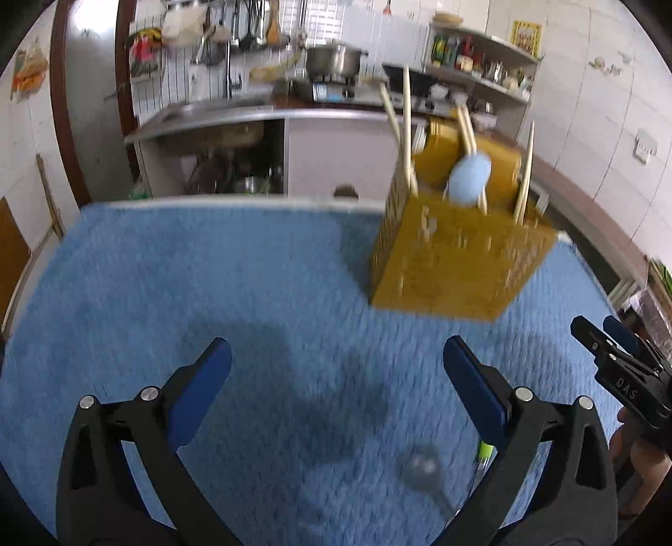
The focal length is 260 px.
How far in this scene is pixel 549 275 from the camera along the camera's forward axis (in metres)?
0.331

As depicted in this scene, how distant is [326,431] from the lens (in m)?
0.164

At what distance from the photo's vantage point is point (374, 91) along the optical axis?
903mm

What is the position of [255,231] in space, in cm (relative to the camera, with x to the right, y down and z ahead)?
(-9.9, -4.5, 30.9)

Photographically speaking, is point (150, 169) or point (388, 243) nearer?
point (388, 243)

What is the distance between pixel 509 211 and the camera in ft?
0.774

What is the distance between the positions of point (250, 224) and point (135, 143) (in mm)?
788

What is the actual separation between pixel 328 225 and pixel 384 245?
0.390ft

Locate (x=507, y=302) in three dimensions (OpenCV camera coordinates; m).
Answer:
(0.181, 0.036, 0.228)

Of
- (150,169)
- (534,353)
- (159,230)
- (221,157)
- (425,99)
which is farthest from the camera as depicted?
(221,157)

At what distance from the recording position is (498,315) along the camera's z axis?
245 millimetres

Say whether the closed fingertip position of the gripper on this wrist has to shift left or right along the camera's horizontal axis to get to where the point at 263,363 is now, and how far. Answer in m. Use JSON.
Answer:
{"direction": "left", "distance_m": 0.058}

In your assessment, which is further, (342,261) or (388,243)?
(342,261)

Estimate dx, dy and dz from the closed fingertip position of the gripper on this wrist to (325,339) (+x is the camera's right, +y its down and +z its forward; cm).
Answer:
(-0.9, 2.8, 9.0)

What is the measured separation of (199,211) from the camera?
1.065ft

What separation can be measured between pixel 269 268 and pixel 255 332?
0.078 metres

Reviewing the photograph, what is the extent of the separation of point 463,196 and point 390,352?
15.2 centimetres

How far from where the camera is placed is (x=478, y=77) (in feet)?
3.504

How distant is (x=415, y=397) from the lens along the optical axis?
0.622ft

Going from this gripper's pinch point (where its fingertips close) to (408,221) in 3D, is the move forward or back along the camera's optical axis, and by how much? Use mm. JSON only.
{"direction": "forward", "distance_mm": 48}

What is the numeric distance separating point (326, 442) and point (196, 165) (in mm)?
1584

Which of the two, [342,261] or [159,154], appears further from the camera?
[159,154]

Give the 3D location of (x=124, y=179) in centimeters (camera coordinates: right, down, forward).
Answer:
(-134.4, -56.4, 117.3)

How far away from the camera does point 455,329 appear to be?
24.3 cm

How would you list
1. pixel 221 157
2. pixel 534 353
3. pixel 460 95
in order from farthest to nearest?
pixel 460 95 > pixel 221 157 > pixel 534 353

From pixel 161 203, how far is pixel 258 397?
331 mm

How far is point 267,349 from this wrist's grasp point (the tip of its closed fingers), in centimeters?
10.1
